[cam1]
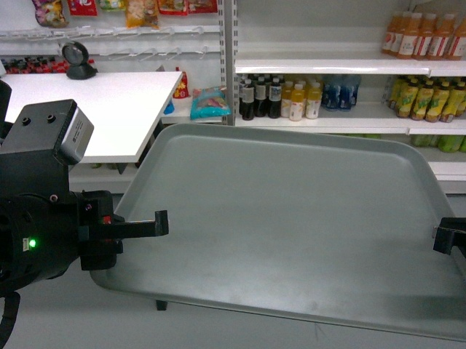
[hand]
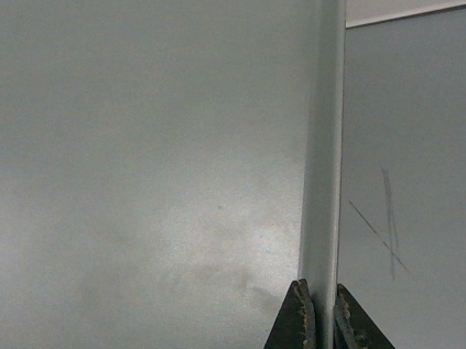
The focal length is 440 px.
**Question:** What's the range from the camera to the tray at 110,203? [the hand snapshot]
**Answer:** 0.127 m.

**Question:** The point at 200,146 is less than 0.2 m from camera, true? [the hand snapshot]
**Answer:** Yep.

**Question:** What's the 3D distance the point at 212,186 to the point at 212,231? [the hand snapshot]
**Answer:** 0.013 m.

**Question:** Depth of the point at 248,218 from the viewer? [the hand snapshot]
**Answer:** 0.115 m.

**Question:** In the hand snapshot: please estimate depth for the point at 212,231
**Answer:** 0.117 m.

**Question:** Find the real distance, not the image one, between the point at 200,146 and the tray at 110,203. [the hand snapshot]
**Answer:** 0.030 m.

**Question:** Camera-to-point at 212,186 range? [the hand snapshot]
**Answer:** 0.122 m.

